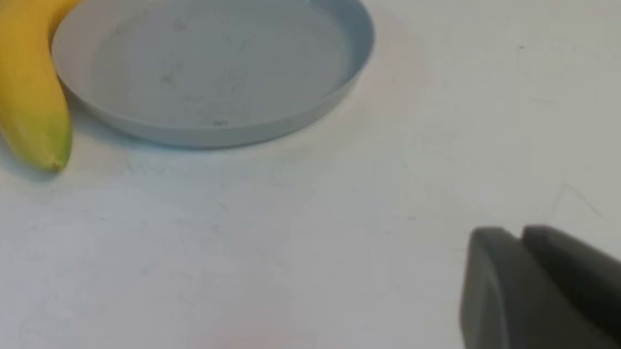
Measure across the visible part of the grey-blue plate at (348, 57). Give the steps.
Physical size ≈ 16.5 cm
Edge pixels: (53, 53), (371, 53)
Size in the image = 371 − 53 = 318 px
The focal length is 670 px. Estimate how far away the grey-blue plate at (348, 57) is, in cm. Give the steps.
Depth = focal length × physical size ÷ size in the image = 670 × 16.5 ÷ 318 = 34.8 cm
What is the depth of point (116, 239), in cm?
27.8
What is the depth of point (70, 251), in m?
0.27
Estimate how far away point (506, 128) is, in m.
0.33
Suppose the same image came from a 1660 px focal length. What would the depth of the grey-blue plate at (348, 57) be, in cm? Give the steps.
Depth = focal length × physical size ÷ size in the image = 1660 × 16.5 ÷ 318 = 86.1 cm
